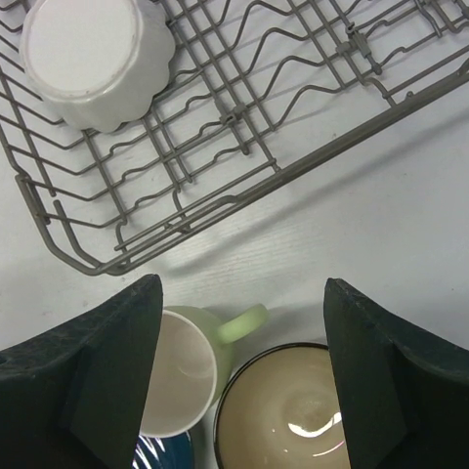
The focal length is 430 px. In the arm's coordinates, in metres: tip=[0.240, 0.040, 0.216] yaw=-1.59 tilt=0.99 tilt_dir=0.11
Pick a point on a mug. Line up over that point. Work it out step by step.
Mug: pixel (193, 349)
Where the gripper would land: (292, 280)
Offset right in the picture ≈ -0.081 m
Offset up in the picture ≈ -0.058 m
Picture right, in the arm's axes = (cos(yaw), sin(yaw)) = (cos(-1.59), sin(-1.59)) = (-0.019, -1.000)
Picture up, in the arm's axes = (-sin(yaw), cos(yaw)) = (1.000, -0.019)
Move = offset right × picture right + offset up × picture up = -0.081 × (-0.019, -1.000) + (-0.058) × (1.000, -0.019) = (-0.056, 0.082) m
New position = tip + move = (0.240, 0.040) + (-0.056, 0.082) = (0.184, 0.122) m
Length of the move = √((-0.056)² + 0.082²) = 0.099 m
Lined up to begin with (within 0.02 m)? 0.099 ≥ 0.02, so no
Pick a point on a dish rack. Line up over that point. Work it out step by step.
Dish rack: pixel (282, 63)
Where the gripper would land: (292, 280)
Offset right in the picture ≈ -0.003 m
Offset up in the picture ≈ 0.178 m
Picture right, in the arm's axes = (cos(yaw), sin(yaw)) = (cos(-1.59), sin(-1.59)) = (-0.019, -1.000)
Picture up, in the arm's axes = (-sin(yaw), cos(yaw)) = (1.000, -0.019)
Move = offset right × picture right + offset up × picture up = -0.003 × (-0.019, -1.000) + 0.178 × (1.000, -0.019) = (0.178, 0.000) m
New position = tip + move = (0.240, 0.040) + (0.178, 0.000) = (0.418, 0.040) m
Length of the move = √(0.178² + 0.000²) = 0.178 m
Lined up to begin with (within 0.02 m)? 0.178 ≥ 0.02, so no
